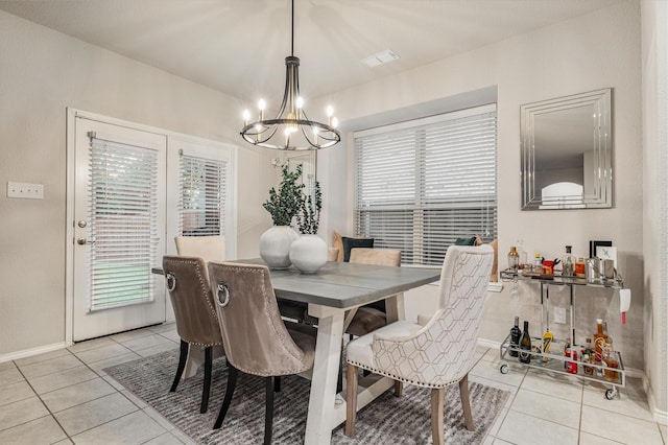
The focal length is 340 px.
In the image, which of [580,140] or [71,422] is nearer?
[71,422]

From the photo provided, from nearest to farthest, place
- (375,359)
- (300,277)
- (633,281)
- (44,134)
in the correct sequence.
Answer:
(375,359) < (300,277) < (633,281) < (44,134)

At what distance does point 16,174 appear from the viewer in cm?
279

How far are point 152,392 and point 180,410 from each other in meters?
0.35

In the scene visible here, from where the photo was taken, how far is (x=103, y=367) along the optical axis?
8.57ft

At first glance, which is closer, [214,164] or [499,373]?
[499,373]

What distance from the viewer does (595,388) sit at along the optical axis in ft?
7.62

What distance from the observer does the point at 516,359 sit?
2.68m

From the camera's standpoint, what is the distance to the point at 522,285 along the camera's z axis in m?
2.96

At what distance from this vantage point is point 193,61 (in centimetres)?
350

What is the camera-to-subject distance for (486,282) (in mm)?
1616

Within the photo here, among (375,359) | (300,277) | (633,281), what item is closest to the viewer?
(375,359)

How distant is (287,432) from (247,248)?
309 centimetres

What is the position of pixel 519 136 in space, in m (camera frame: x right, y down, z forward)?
(1.62, -0.76, 3.00)

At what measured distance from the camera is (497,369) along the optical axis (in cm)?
264

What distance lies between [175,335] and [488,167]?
3.62 m

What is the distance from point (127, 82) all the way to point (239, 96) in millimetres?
1301

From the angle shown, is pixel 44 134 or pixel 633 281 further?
pixel 44 134

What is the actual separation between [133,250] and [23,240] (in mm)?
846

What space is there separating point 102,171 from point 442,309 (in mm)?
3337

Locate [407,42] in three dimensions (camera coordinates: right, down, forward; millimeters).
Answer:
(675, -1652, 3143)

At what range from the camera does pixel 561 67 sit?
2801 mm

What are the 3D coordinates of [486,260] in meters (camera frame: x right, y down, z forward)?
(0.70, 0.17, 1.56)
